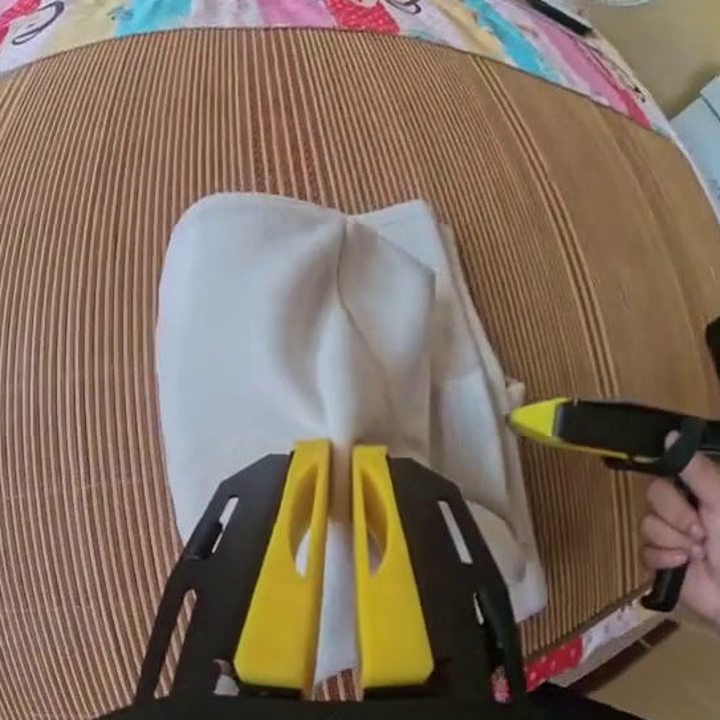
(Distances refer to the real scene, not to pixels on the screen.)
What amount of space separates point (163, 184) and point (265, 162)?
0.103 meters

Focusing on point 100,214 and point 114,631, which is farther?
point 100,214

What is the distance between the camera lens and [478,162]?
17.11 inches

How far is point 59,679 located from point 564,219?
2.427 ft

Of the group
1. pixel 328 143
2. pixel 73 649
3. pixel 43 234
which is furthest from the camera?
pixel 328 143

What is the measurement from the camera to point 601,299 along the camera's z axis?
1.401 feet

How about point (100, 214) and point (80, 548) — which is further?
point (100, 214)

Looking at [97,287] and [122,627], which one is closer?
[122,627]

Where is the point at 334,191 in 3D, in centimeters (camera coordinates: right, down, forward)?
(-2.3, -17.0, 36.4)

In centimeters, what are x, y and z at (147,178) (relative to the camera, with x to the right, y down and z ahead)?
(-20.3, -19.2, 32.2)

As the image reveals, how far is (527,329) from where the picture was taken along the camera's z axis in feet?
1.229

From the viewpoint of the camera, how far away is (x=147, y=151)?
0.330m

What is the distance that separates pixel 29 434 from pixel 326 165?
0.374 m

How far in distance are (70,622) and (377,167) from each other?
515 mm

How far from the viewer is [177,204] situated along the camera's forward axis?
0.321 m

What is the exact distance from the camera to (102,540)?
21.9 centimetres

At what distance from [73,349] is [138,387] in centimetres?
7.1

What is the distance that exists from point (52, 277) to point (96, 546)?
0.239m

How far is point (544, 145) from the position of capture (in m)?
0.495

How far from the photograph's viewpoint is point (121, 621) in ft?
0.662

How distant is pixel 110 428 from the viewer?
0.248 m

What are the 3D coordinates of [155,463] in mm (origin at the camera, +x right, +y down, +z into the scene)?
(-156, 73, 250)

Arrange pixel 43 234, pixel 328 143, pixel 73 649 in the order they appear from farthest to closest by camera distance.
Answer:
pixel 328 143 > pixel 43 234 > pixel 73 649
